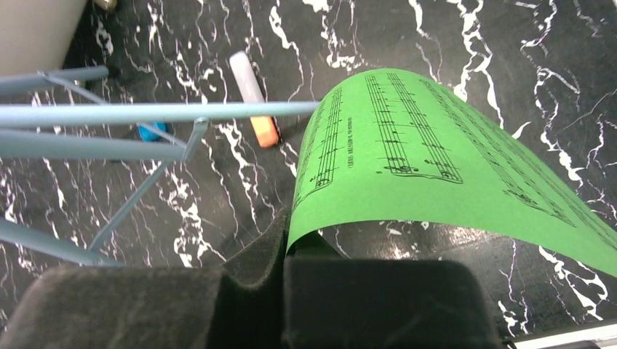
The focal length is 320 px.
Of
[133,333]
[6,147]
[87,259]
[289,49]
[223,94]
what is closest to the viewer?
[133,333]

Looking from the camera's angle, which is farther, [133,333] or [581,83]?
[581,83]

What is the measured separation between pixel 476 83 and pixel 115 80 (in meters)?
0.467

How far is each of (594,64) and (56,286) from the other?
392 millimetres

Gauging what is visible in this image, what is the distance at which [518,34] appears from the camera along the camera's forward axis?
11.67 inches

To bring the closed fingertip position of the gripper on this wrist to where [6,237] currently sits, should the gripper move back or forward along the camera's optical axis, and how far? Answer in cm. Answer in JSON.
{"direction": "forward", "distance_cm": 6.9}

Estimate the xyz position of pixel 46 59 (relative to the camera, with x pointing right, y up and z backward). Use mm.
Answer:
(-324, 145, -385)

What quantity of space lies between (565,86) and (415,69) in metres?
0.134

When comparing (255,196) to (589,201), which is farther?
(255,196)

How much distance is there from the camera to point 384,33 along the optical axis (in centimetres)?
33.3

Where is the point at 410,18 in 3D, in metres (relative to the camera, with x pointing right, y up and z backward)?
(0.105, 0.165, -0.325)

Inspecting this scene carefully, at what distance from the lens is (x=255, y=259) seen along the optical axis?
8.5 cm

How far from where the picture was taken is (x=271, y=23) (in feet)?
1.220

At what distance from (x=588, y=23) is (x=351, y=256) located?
1.028ft

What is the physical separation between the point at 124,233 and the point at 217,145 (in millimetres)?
201

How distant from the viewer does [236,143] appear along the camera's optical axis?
15.47 inches

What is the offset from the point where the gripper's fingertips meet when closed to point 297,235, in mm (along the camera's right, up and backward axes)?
(4, -2, 45)

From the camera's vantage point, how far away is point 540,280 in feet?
0.984

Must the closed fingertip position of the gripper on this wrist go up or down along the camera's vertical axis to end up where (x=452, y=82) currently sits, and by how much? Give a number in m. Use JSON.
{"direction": "up", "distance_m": 0.113}

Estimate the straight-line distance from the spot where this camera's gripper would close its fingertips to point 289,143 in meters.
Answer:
0.230

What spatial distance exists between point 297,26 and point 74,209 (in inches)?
17.01

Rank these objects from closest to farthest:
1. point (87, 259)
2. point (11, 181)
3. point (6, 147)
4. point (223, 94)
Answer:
1. point (6, 147)
2. point (87, 259)
3. point (223, 94)
4. point (11, 181)

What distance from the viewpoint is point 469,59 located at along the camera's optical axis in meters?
0.310

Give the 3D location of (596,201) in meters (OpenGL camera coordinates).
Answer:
(0.261, -0.021, -0.284)

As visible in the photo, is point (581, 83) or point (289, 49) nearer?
point (581, 83)

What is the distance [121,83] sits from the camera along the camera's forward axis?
0.444 m

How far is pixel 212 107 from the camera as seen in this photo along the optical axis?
249mm
